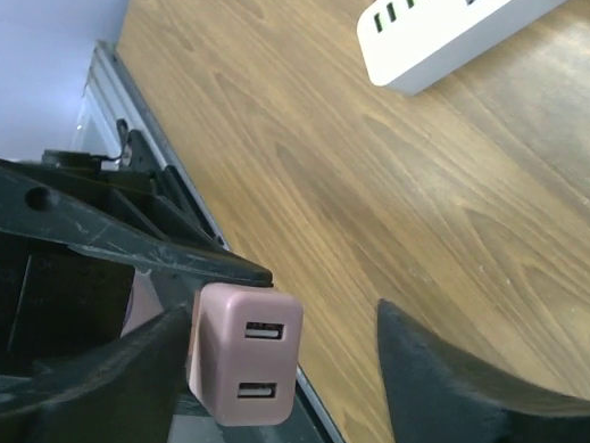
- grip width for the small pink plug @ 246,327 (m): 0.035
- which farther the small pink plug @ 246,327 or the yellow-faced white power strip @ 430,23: yellow-faced white power strip
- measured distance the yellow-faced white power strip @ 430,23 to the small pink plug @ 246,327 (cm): 19.4
